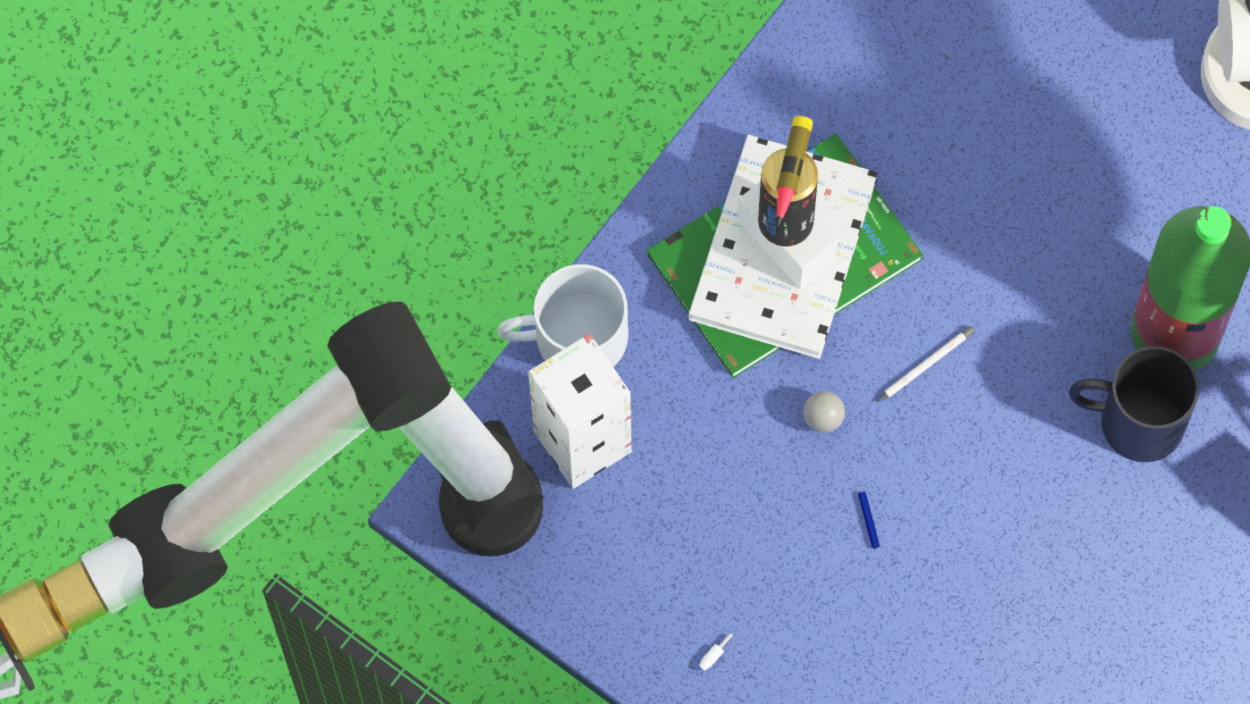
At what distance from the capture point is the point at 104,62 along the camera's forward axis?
5.307 m

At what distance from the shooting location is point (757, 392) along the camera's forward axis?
14.012ft

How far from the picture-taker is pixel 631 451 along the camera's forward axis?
4.253m

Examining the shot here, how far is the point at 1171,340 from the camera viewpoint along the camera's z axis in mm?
4185

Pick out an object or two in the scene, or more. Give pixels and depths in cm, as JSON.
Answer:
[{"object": "box", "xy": [580, 410], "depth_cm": 406.5}, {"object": "plug", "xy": [713, 654], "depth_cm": 418.0}]

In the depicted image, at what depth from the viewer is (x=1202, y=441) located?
4.252 metres

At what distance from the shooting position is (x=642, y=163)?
526.1cm

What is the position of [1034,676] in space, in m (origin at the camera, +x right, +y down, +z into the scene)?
(0.386, 0.306, 4.182)

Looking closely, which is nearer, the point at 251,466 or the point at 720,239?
the point at 251,466

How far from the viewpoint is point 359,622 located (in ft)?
16.700

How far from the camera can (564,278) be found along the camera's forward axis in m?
4.247

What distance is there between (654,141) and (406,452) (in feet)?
1.580

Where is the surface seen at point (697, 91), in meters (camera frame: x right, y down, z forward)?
(0.087, -0.311, 5.289)

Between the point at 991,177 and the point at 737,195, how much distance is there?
0.254 meters

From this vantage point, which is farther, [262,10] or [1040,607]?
[262,10]

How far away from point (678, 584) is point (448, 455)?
1.264ft

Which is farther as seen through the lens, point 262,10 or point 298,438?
point 262,10

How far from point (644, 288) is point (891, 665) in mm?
443
